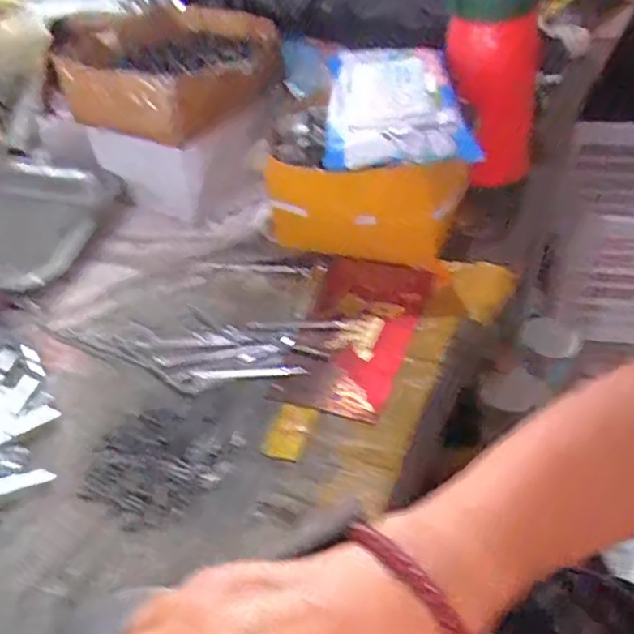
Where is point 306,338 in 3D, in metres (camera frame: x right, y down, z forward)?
(-0.008, 0.017, 0.486)

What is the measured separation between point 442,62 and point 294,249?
204 mm

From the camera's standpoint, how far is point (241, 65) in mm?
633

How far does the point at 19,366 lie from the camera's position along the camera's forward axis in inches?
19.37

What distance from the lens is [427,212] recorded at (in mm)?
513

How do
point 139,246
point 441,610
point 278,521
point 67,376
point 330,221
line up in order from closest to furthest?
point 441,610, point 278,521, point 67,376, point 330,221, point 139,246

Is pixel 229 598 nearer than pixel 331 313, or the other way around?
pixel 229 598

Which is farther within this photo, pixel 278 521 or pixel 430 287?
pixel 430 287

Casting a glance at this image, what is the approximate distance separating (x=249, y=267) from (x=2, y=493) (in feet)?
0.88

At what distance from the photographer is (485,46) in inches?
20.95

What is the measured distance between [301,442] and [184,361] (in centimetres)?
12.3

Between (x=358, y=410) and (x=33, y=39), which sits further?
(x=33, y=39)

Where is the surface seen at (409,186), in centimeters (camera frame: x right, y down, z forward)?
(7.3, -10.3, 49.7)

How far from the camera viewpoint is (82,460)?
431 millimetres

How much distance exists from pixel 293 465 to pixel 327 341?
0.362 ft

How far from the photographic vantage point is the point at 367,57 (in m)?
0.56

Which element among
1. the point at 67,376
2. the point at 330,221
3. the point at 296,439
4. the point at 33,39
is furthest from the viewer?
the point at 33,39

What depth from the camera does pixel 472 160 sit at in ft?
1.57

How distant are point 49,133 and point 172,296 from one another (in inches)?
10.24

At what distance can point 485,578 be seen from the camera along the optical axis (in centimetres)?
26.4

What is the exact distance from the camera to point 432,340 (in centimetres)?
47.5

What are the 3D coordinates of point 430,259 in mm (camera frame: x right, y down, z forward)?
(99, -51, 546)

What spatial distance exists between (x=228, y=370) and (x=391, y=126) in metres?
0.22
